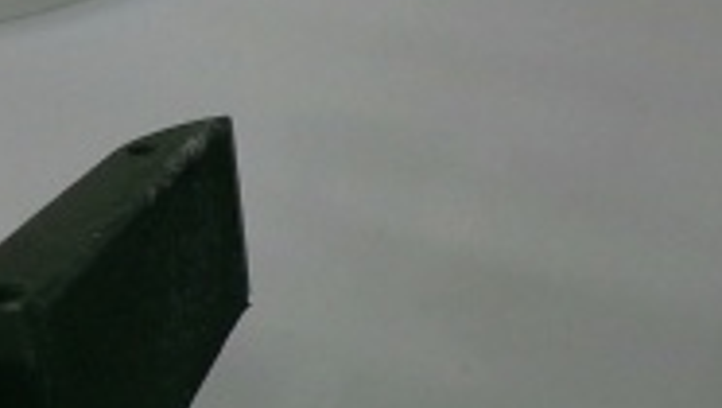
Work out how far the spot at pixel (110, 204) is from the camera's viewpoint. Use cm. 7.5 centimetres
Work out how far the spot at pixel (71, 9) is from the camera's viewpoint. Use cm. 16.5 centimetres
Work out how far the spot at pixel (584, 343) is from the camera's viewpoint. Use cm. 11.7 centimetres
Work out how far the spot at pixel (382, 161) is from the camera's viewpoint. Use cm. 13.7 centimetres
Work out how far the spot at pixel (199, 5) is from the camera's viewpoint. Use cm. 16.0 centimetres
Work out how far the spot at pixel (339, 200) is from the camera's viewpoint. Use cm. 13.6 centimetres
